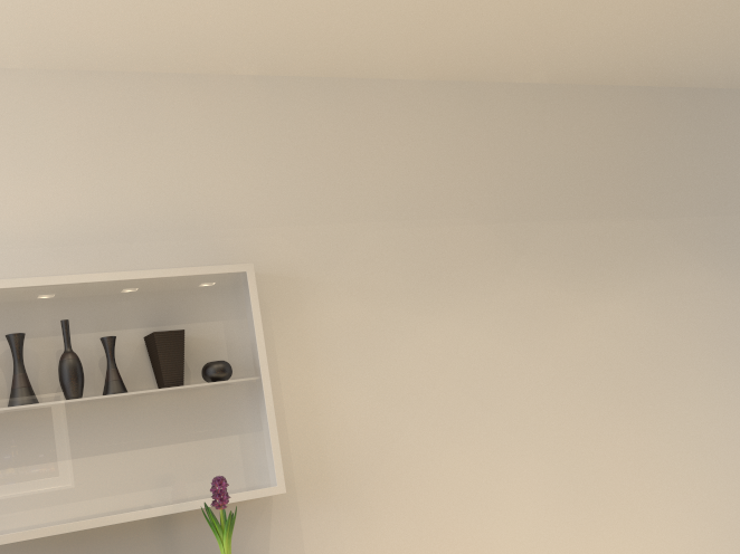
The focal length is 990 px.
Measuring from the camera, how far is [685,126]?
17.6ft

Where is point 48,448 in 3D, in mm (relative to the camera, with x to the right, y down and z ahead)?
(-1133, 609, 3570)

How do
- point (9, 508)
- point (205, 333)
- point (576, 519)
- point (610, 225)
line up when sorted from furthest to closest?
1. point (610, 225)
2. point (576, 519)
3. point (205, 333)
4. point (9, 508)

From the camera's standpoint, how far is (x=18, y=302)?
3639mm

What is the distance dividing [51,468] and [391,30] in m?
2.15

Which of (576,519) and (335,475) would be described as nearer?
(335,475)

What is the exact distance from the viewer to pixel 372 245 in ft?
14.6

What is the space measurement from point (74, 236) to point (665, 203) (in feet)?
9.80

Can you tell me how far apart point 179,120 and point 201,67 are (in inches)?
9.4

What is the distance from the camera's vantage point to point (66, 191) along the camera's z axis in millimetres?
3962

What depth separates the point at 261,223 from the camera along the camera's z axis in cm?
425

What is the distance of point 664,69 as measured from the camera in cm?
507

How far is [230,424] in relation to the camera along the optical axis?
3.84 m

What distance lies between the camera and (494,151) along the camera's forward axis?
481 centimetres

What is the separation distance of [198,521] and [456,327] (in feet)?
4.71

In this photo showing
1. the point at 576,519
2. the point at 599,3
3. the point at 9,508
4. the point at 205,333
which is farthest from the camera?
the point at 576,519

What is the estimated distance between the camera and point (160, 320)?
3.82 m

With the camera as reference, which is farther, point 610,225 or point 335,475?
point 610,225

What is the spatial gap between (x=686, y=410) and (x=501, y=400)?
110cm

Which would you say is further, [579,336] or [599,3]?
[579,336]

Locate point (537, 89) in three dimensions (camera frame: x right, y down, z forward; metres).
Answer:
(0.84, -0.94, 4.99)

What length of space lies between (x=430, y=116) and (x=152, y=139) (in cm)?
131

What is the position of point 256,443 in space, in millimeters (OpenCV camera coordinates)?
(-439, 650, 3864)
